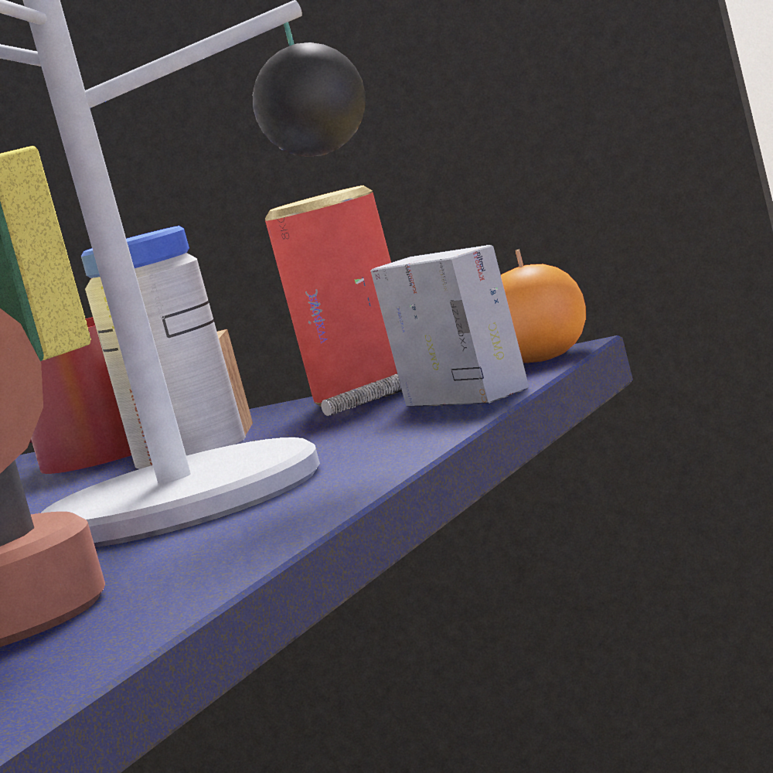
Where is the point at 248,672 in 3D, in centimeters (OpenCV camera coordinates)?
(-5.2, 10.9, 81.8)

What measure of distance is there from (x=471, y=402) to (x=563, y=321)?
9.9cm

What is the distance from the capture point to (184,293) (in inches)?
46.21

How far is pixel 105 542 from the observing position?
39.64 inches

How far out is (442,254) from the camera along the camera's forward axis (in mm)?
1161

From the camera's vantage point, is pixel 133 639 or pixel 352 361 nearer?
pixel 133 639

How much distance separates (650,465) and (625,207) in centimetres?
20.1

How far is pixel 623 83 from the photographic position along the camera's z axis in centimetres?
159.8

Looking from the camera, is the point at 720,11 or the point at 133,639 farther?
the point at 720,11

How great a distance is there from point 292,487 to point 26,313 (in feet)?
0.598

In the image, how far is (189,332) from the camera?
1.174 meters

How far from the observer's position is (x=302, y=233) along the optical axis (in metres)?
1.251

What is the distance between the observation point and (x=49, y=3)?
103.0 centimetres

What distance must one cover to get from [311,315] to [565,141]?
0.431 meters

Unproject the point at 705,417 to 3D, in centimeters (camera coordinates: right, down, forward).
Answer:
(24.2, 2.3, 163.1)

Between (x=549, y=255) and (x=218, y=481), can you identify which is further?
(x=549, y=255)

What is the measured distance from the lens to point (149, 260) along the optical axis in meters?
1.166
